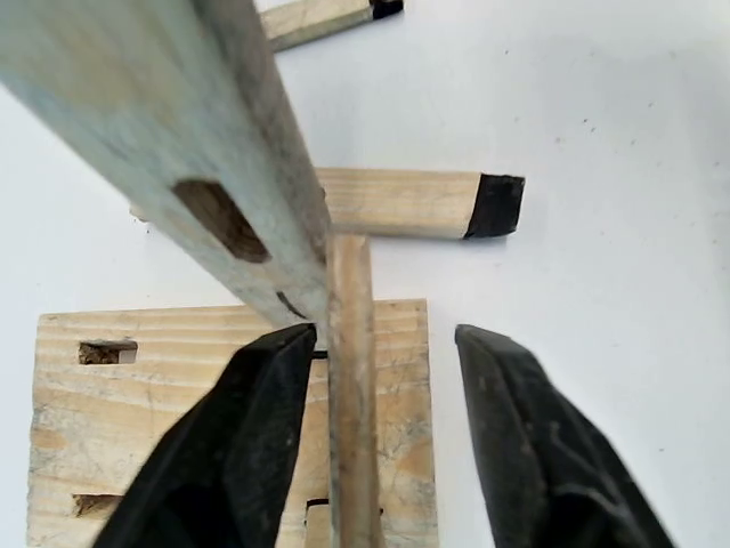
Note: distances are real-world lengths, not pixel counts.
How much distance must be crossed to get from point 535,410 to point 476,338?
21 millimetres

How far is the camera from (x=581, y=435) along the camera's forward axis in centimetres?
6.0

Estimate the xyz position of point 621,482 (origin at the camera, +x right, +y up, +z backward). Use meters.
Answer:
(0.042, -0.031, -0.059)

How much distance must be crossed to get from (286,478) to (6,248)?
1.052 feet

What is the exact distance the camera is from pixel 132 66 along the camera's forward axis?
0.061 metres

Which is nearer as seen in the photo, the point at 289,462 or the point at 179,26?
the point at 179,26

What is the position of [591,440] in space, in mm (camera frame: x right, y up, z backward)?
(37, -24, -60)

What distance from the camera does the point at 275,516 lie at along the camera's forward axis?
7.1 centimetres

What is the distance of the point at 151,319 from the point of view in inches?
7.46

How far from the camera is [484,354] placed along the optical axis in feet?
0.250

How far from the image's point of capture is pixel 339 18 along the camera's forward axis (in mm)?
235

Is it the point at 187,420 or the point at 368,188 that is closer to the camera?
the point at 187,420

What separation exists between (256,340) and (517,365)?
5.7 cm

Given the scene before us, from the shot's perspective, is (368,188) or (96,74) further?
(368,188)

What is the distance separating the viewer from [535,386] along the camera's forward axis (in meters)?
0.065

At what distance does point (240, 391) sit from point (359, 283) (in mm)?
37

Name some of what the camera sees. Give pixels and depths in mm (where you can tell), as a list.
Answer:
- slanted leg (195,137)
- thin crossbar (351,378): 83 mm

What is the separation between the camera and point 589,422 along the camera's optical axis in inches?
2.45
